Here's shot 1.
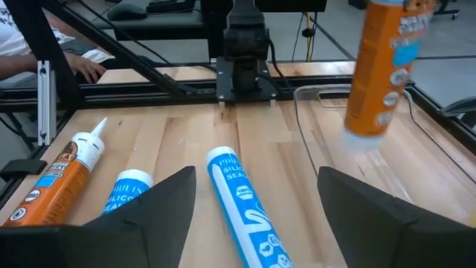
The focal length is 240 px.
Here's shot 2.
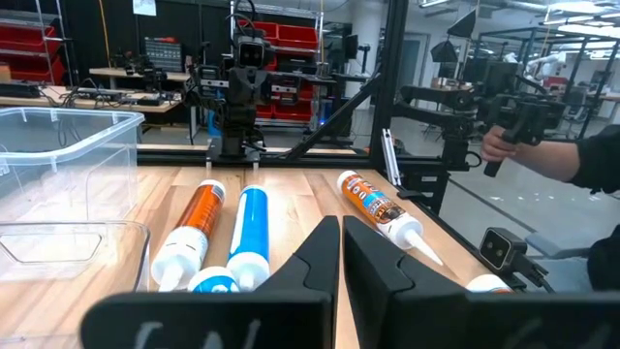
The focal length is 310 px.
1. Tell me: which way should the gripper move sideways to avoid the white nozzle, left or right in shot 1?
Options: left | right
right
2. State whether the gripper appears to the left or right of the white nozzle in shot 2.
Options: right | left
left
